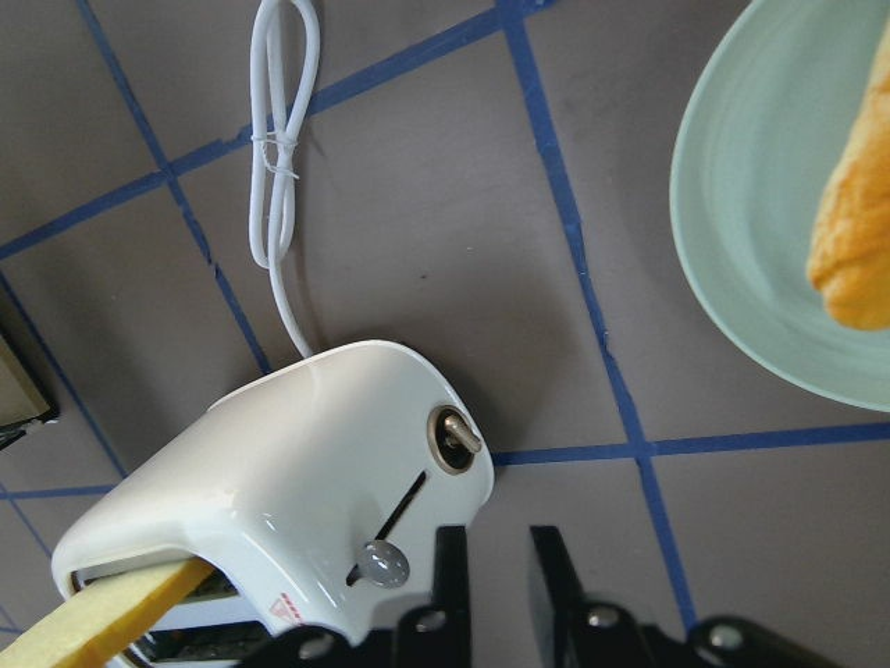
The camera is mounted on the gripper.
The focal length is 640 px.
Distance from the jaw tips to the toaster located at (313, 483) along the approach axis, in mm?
Roughly 133 mm ahead of the tips.
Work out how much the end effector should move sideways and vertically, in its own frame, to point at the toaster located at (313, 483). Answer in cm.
Go 7.4 cm left and 2.2 cm down.
